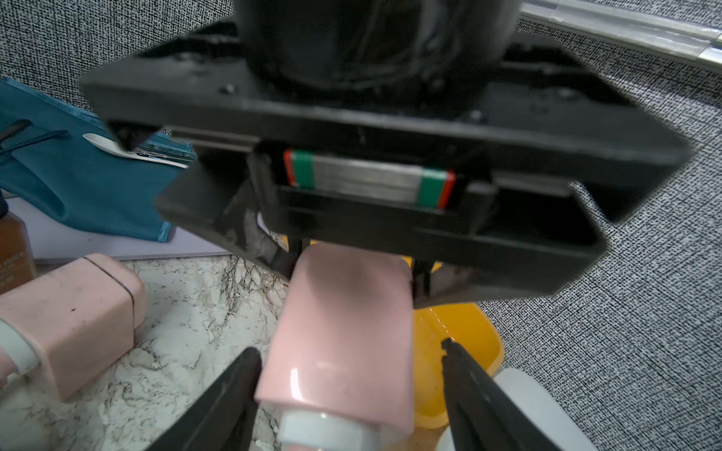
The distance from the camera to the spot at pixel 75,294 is 17.9 centimetres.
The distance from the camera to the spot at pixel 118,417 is 20.0 centimetres.
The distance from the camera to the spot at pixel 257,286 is 35.0 centimetres.
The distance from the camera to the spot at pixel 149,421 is 20.6 centimetres.
